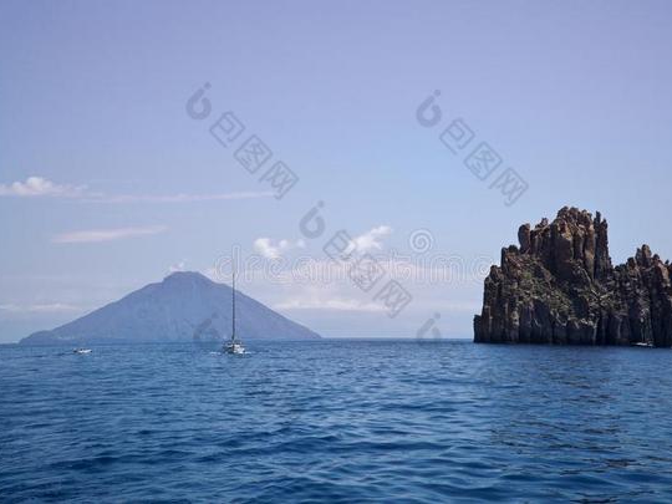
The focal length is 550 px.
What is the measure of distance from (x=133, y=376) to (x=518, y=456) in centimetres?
5197

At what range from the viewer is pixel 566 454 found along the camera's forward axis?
20.5 metres

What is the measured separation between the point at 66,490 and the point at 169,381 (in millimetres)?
39011

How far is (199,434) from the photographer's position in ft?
82.9

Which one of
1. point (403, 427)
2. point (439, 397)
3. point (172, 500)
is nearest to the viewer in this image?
point (172, 500)

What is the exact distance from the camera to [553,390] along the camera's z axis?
41.1 m

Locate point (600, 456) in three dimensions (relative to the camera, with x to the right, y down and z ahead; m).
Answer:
(9.88, 7.64, 20.29)

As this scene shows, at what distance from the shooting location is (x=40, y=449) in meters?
22.6

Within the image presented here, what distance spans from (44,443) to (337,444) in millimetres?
12520

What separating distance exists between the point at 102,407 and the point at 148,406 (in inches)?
109

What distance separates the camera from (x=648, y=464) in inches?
751

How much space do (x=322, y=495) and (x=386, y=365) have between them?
2460 inches

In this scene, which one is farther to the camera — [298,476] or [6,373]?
[6,373]

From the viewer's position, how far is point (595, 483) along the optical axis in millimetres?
16964

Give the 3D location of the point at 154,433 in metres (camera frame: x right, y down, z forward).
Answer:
(-8.32, 8.38, 25.61)

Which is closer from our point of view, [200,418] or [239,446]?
[239,446]

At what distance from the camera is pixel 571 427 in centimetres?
2592

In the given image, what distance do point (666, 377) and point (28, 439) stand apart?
2173 inches

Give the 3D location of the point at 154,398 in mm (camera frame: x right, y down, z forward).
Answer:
(-12718, 10359, 39137)

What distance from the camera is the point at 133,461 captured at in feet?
66.7

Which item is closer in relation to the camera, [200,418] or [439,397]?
[200,418]

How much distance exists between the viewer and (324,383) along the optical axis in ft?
163

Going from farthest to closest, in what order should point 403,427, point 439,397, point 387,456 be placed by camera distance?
point 439,397, point 403,427, point 387,456
